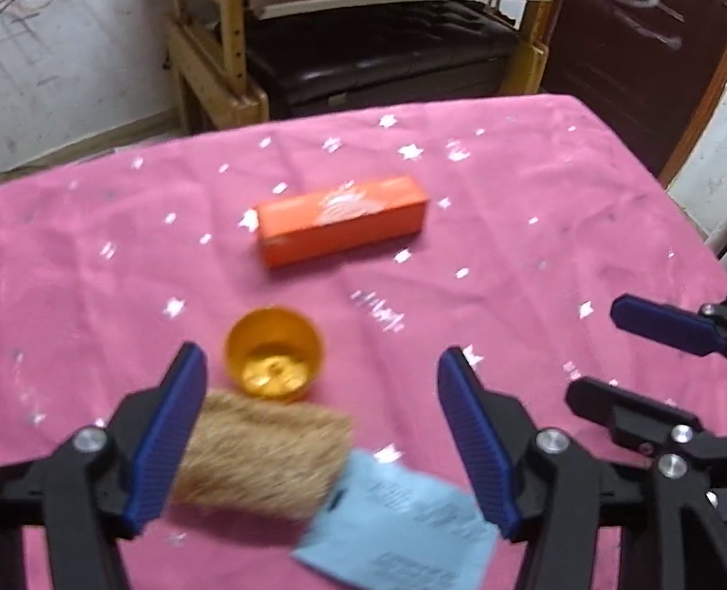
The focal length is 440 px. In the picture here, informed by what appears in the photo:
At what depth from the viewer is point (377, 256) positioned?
0.237 meters

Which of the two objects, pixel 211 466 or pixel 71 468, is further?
pixel 211 466

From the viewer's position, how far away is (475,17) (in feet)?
3.855

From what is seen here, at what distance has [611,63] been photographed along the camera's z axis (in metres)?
1.478

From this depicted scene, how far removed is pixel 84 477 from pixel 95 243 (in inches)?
7.72

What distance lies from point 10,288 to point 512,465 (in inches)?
10.05

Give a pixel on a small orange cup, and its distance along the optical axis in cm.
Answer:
[274,363], 19.4 cm

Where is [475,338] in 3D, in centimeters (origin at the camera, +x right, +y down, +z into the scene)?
(5.6, 2.2, 21.6)

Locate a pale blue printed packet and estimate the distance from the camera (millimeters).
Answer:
(404, 542), 148 millimeters

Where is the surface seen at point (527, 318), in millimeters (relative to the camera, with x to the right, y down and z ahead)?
(88, 14, 226)

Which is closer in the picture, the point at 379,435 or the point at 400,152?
the point at 379,435

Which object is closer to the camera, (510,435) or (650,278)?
(510,435)

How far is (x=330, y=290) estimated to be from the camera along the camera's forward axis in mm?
221

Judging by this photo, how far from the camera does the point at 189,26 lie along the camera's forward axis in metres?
0.995

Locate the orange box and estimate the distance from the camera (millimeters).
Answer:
(342, 221), 218 millimeters

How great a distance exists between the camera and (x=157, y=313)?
19.9 cm

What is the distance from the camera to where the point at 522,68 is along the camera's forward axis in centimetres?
122.8

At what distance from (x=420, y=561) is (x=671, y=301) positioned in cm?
23.2

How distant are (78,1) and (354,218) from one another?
1.301m

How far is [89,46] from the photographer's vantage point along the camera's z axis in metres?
0.993
